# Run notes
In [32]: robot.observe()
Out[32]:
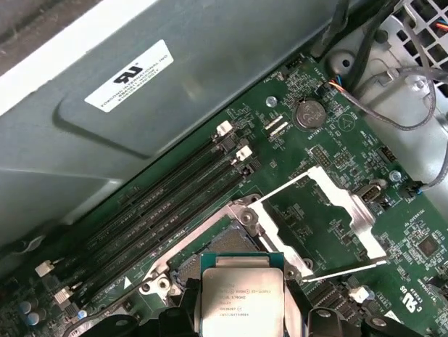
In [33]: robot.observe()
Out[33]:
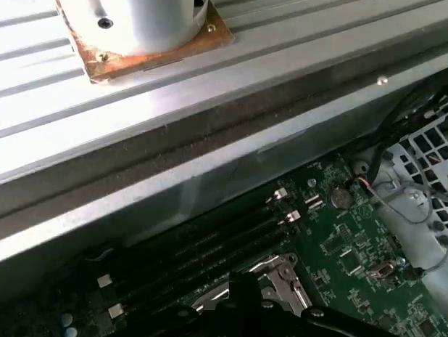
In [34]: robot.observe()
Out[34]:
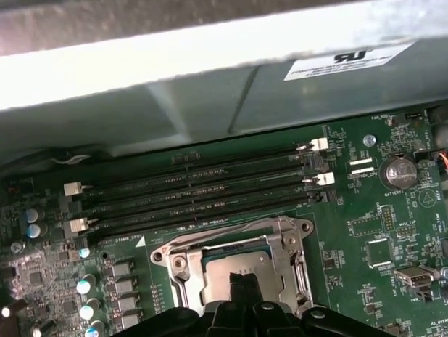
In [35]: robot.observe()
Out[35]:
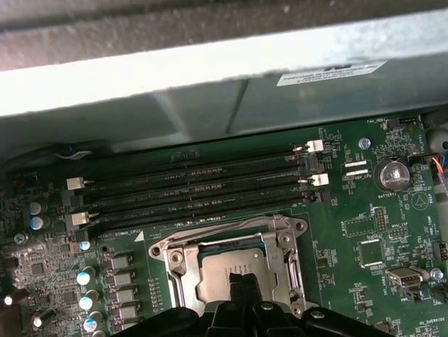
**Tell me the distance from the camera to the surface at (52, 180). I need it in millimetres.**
181

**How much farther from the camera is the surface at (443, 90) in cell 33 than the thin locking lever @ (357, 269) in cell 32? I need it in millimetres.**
66

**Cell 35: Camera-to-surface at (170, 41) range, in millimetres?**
37

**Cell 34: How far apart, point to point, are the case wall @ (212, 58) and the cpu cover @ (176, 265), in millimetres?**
158

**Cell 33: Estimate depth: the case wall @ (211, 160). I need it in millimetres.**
87

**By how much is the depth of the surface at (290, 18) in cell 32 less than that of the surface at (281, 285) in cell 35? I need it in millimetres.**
32

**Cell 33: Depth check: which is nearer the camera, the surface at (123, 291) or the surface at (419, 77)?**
surface at (419, 77)

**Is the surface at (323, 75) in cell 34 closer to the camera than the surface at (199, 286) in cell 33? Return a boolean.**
true

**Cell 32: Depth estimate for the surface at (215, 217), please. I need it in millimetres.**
194

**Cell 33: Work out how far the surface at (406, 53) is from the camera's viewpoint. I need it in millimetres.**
117

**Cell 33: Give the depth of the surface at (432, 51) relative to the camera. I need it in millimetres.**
120

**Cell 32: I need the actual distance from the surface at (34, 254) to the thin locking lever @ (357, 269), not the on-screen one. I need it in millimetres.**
215

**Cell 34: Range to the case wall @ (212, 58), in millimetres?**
32

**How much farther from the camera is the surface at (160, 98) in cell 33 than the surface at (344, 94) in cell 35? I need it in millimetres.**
172

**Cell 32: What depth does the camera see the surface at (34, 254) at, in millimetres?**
192

